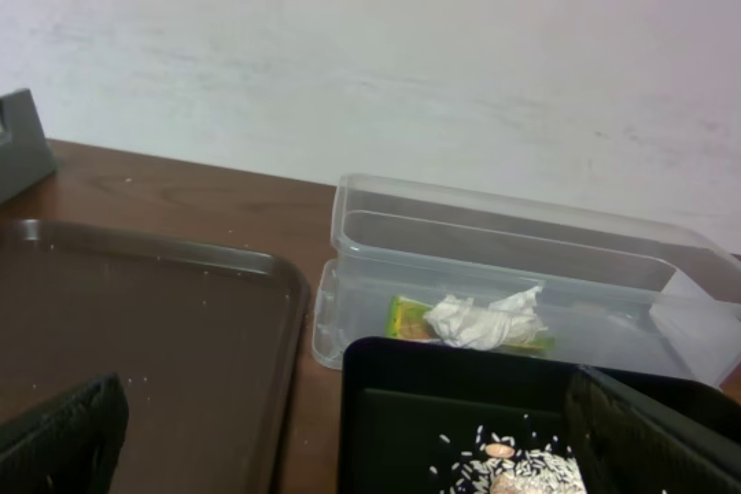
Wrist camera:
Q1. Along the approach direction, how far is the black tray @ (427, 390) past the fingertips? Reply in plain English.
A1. Looks like 6.9 inches.

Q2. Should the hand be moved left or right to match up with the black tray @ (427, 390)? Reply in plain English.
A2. Right, no doubt.

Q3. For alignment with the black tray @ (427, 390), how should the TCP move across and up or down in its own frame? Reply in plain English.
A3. Go 2.5 inches to the right and 6.1 inches down.

